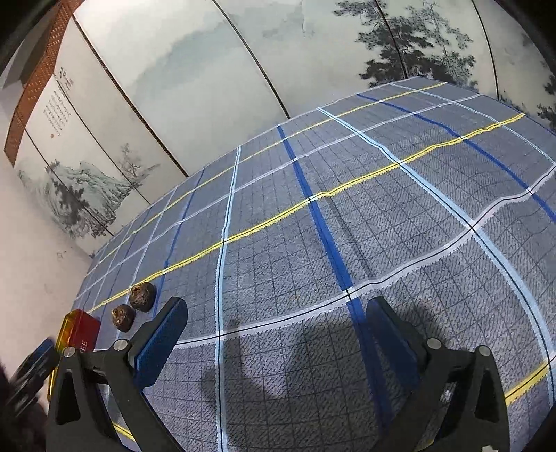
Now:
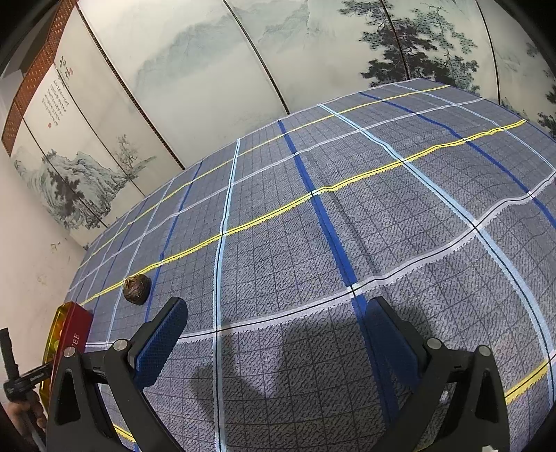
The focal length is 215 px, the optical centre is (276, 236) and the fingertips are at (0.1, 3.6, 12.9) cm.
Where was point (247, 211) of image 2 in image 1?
[247, 218]
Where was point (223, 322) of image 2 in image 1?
[225, 327]
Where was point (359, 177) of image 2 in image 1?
[356, 182]
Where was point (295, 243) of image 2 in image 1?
[293, 249]
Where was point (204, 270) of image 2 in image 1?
[206, 277]
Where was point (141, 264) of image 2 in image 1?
[146, 271]
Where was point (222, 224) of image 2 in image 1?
[224, 231]
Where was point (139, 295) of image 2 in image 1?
[145, 303]
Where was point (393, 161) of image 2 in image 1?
[389, 163]
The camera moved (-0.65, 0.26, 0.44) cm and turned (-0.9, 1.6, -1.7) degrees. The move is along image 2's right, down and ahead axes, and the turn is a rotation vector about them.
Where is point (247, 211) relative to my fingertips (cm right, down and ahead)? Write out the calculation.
In image 1: (247, 218)
Lens distortion: small
Corrected for the turn = (247, 218) rotated by (0.9, -1.6, 1.7) degrees = (241, 214)
Shift in x = 241 - 247 = -6 px, too small to triangulate
Estimated depth ≈ 23.9 cm
Right of the camera = (x - centre x) * depth / focal length = (247 - 276) * 23.9 / 215 = -3.2 cm
Down from the camera = (y - centre y) * depth / focal length = (211 - 236) * 23.9 / 215 = -2.8 cm
Offset = (right, down, depth) - fingertips = (-3.2, -2.8, 23.9) - (0.1, 3.6, 12.9) = (-3.3, -6.4, 11.0) cm
Between the fingers? no
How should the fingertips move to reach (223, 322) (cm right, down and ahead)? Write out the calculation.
In image 1: (225, 327)
Lens distortion: small
Corrected for the turn = (225, 327) rotated by (0.9, -1.6, 1.7) degrees = (216, 322)
Shift in x = 216 - 223 = -7 px, too small to triangulate
Estimated depth ≈ 15.2 cm
Right of the camera ≈ -4.1 cm
Down from the camera ≈ 6.6 cm
Offset = (right, down, depth) - fingertips = (-4.1, 6.6, 15.2) - (0.1, 3.6, 12.9) = (-4.2, 3.0, 2.3) cm
Between the fingers? no
